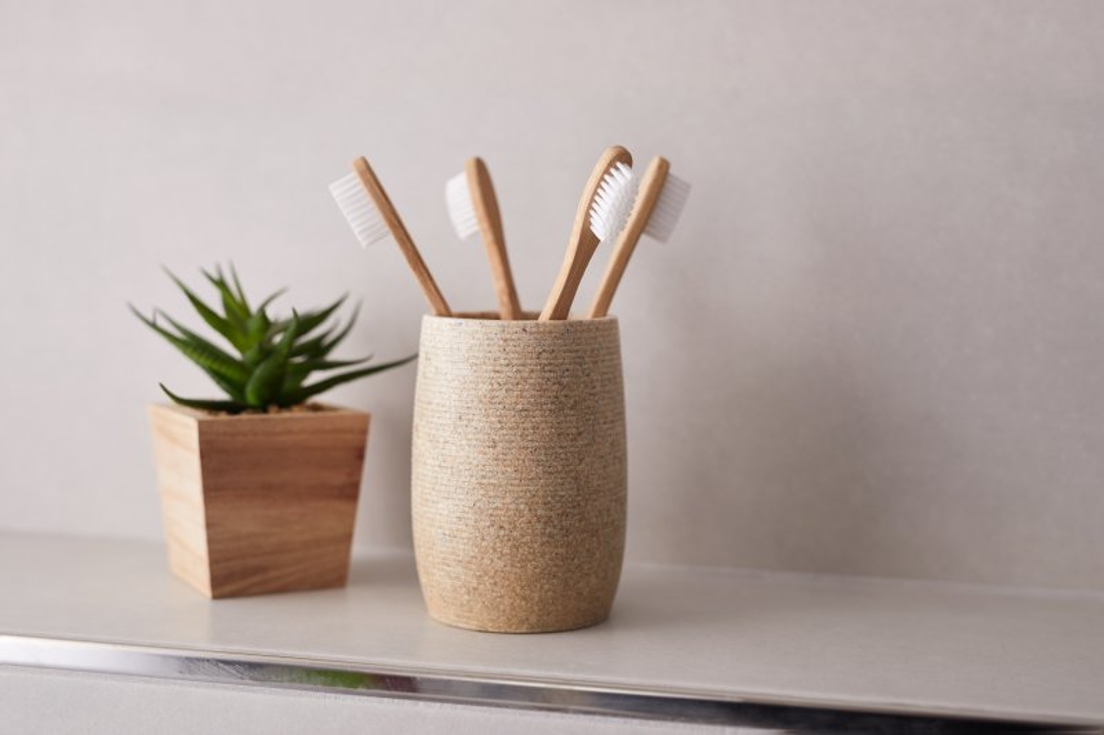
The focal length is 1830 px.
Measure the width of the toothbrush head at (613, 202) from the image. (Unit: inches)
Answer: I'd put it at 0.5 in.
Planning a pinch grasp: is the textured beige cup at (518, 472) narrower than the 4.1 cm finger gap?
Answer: No.
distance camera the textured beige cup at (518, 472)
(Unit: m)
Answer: 0.637 m.
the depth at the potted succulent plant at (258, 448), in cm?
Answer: It's about 69.4 cm away.
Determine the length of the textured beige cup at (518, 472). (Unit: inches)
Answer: Roughly 4.3 in at its longest.
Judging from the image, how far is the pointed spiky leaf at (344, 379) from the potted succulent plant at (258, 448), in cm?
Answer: It's about 4.9 cm.
